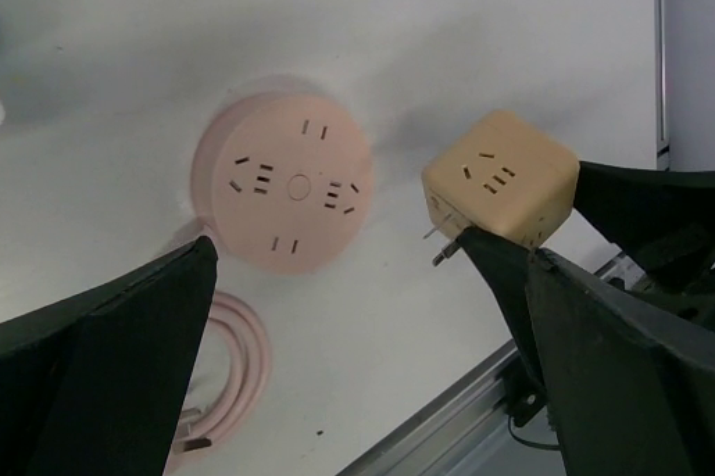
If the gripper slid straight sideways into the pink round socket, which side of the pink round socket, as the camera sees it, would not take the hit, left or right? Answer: left
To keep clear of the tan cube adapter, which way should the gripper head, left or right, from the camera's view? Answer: left
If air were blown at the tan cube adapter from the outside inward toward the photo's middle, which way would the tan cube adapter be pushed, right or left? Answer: left
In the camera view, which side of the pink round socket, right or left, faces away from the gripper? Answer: left
